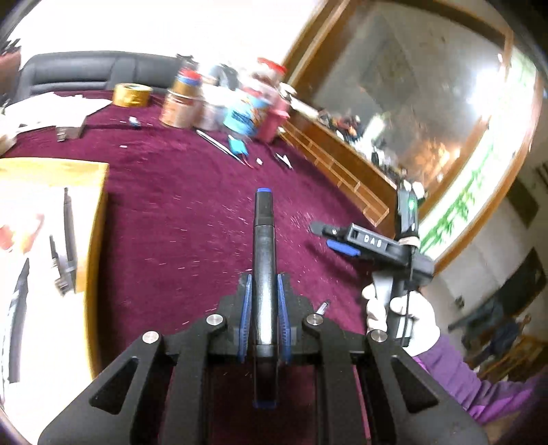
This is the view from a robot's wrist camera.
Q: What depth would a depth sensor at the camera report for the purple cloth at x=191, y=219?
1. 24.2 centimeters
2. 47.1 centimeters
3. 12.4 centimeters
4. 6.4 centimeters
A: 1
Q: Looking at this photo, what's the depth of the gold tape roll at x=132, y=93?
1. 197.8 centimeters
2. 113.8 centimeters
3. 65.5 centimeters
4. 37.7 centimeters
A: 4
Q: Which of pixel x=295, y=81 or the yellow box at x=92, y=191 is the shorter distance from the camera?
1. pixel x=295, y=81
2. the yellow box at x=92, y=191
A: 2
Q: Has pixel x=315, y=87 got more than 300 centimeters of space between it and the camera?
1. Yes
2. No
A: 2
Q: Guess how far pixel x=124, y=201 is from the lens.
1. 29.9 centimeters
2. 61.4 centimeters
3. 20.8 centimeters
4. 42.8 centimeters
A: 3
